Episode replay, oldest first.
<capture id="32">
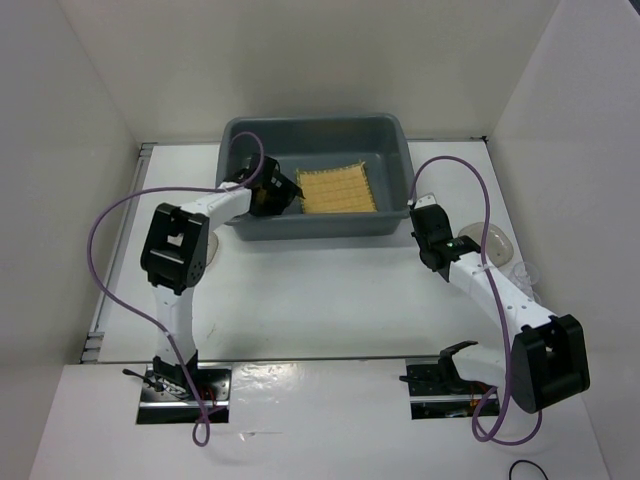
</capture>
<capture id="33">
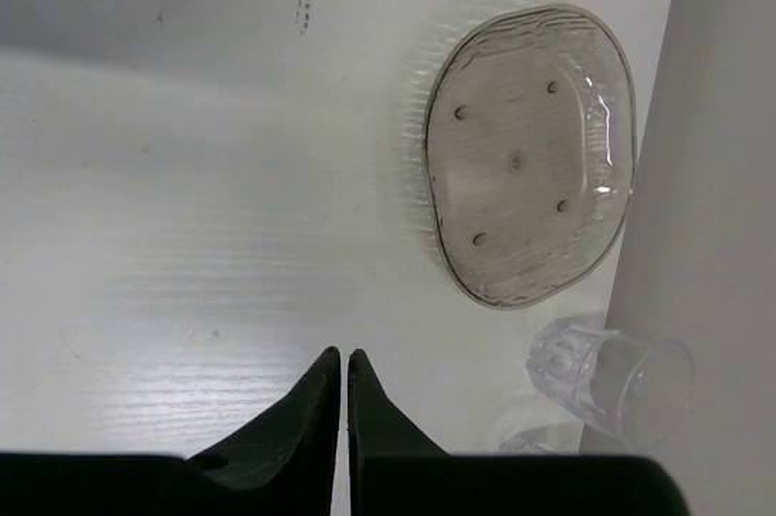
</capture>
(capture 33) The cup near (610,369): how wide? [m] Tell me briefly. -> That'd be about 0.056 m.
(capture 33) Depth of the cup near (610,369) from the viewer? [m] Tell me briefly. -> 0.295 m from the camera.
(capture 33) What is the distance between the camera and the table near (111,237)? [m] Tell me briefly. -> 0.207 m, roughly.
